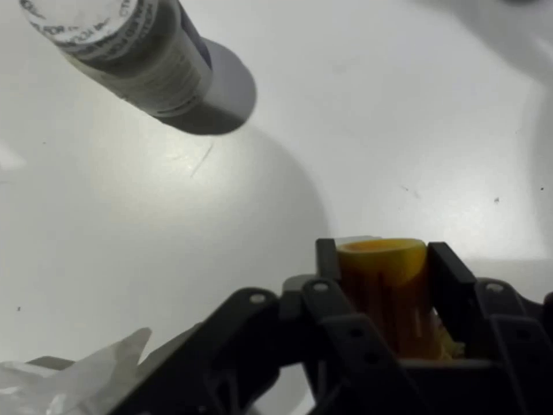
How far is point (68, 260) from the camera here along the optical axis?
0.221 meters

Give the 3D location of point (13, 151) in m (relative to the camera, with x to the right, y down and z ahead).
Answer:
(-0.132, -0.028, 0.225)

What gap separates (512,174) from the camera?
20.4 centimetres

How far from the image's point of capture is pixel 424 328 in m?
0.144

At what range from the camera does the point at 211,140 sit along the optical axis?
216 mm

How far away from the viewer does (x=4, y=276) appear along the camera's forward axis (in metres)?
0.223

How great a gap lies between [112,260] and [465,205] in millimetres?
179

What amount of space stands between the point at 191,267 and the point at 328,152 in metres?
0.090

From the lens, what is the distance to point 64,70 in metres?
0.224

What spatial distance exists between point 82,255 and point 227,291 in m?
0.076

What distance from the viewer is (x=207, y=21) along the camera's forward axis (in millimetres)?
219

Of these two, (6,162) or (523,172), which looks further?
(6,162)

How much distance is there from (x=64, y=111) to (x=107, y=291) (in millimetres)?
94

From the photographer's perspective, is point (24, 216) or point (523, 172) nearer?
point (523, 172)

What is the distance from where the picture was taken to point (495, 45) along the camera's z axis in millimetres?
206

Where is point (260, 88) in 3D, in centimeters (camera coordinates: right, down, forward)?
(-0.8, -6.0, 21.5)

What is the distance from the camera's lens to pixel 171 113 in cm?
20.4

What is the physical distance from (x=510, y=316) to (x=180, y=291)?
157mm

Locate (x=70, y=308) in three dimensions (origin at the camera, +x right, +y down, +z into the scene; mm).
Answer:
(-103, 50, 220)

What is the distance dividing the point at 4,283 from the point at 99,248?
5.1cm
